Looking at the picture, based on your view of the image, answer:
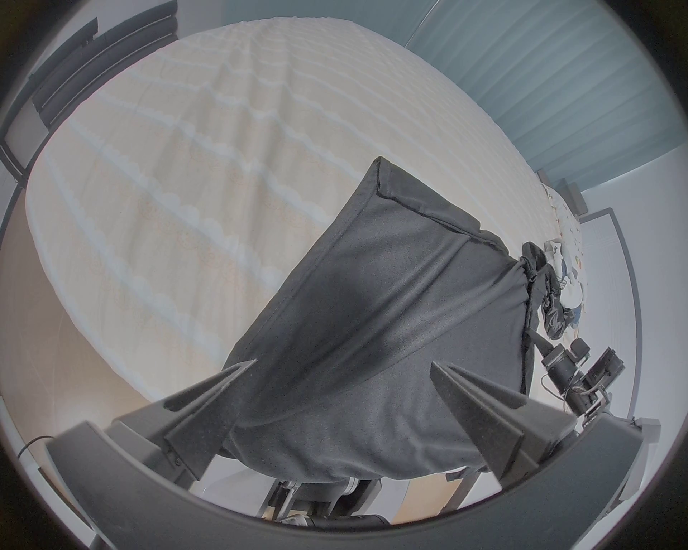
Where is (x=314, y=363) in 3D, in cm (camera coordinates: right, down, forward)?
(-2.4, 7.2, 14.0)

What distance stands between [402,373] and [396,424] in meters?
0.06

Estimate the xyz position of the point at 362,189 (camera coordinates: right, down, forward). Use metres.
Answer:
(0.022, -0.095, 0.196)

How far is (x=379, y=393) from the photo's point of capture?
0.509 ft

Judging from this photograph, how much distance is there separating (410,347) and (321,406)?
0.10m

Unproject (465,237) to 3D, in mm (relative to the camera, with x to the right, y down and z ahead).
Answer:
(182, -56, 245)

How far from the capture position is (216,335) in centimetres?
12.2

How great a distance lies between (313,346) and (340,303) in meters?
0.04

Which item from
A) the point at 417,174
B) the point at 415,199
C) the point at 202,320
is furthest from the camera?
the point at 417,174

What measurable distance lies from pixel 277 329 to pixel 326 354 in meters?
0.04

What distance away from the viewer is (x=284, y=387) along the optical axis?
4.98 inches

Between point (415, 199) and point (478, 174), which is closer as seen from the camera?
point (415, 199)

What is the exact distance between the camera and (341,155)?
199mm

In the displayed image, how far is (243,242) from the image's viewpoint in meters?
0.14

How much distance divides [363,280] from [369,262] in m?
0.02

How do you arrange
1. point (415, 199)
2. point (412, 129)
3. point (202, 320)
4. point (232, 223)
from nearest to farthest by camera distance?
point (202, 320), point (232, 223), point (415, 199), point (412, 129)

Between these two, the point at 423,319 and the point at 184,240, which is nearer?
the point at 184,240

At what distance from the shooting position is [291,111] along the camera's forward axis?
18.6 cm

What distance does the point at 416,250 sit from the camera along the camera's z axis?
205 mm

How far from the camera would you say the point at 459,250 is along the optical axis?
23.5cm

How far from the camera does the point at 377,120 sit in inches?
9.50

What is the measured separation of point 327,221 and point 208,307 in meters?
0.13

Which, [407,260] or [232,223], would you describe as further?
[407,260]
